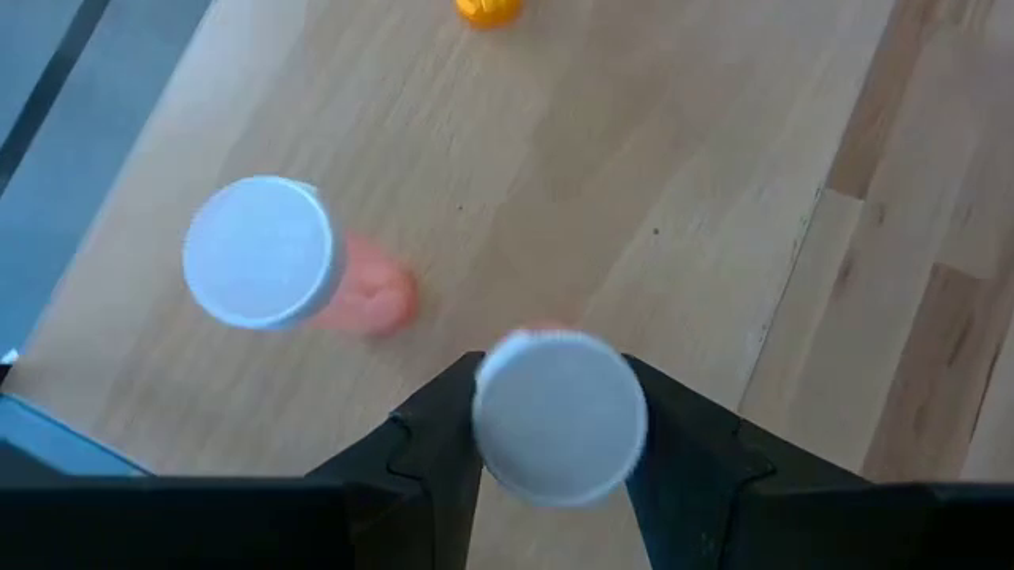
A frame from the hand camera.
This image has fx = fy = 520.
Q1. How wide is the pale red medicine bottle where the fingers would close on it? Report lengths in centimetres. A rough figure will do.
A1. Just about 3 cm.

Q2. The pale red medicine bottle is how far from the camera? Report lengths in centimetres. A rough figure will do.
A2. Looks like 8 cm.

